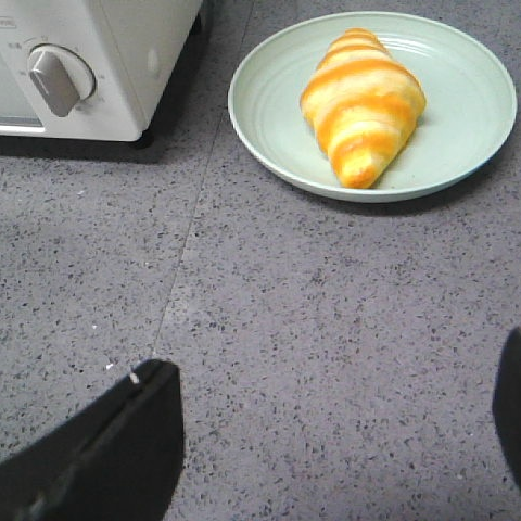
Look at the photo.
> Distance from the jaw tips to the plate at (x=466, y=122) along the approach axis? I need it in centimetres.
Estimated 29 centimetres.
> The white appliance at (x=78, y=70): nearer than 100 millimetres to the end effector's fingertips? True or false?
false
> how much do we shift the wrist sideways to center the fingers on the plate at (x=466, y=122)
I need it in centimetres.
Roughly 10 centimetres right.
